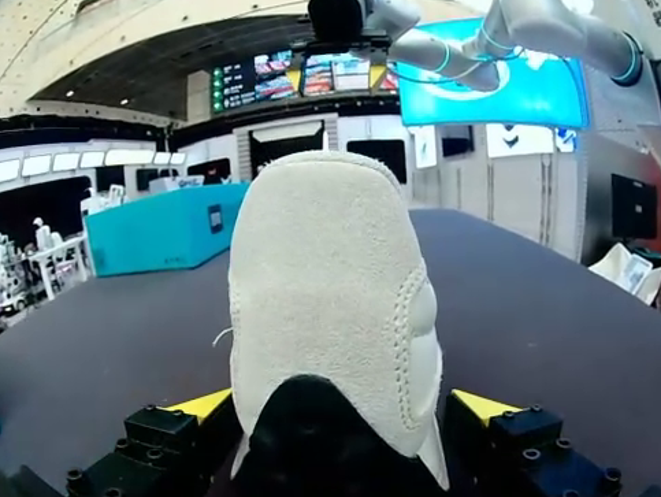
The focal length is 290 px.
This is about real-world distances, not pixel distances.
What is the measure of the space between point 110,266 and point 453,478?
0.660 meters

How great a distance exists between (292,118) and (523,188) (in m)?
5.012

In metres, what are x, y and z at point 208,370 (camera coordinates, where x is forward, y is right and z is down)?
(0.183, -0.090, 0.085)

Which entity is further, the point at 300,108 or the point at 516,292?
the point at 300,108

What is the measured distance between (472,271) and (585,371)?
0.224 meters

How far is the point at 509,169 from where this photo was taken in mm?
3647

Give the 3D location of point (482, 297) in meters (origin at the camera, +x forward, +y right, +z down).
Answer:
(0.266, 0.156, 0.047)

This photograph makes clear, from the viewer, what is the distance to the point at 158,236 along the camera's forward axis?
17.98 inches

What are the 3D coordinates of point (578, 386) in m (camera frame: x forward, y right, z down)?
(0.117, 0.158, 0.082)

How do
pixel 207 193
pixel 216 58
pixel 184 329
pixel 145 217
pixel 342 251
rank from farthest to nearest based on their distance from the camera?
pixel 216 58, pixel 207 193, pixel 145 217, pixel 184 329, pixel 342 251

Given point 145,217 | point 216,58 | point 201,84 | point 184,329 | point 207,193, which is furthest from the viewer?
point 201,84

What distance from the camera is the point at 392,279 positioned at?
0.066 metres

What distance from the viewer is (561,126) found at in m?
0.980

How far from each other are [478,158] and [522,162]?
103.5cm

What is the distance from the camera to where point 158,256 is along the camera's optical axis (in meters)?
0.467

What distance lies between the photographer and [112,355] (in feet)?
0.650

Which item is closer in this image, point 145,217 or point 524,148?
point 145,217

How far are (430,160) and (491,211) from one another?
1836mm

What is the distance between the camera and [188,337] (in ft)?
0.757

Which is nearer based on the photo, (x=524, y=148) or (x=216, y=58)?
(x=524, y=148)

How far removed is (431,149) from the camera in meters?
5.365

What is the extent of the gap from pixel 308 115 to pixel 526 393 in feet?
22.472

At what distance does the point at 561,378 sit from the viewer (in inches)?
5.11
